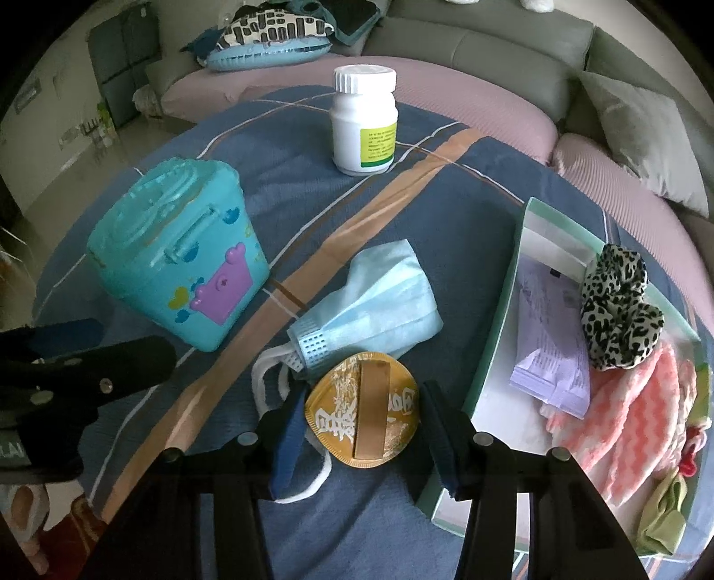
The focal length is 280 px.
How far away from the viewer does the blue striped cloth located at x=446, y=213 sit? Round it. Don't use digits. twenty centimetres
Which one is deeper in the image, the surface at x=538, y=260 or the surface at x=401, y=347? the surface at x=538, y=260
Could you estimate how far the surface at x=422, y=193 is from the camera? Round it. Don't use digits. twenty-one centimetres
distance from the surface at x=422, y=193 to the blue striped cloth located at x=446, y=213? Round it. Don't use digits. three centimetres
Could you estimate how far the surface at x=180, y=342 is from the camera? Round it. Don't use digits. fourteen centimetres
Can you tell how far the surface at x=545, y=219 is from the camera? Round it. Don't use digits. eighteen centimetres
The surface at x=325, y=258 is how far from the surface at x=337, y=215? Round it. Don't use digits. four centimetres
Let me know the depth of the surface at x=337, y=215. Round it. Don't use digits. nineteen centimetres
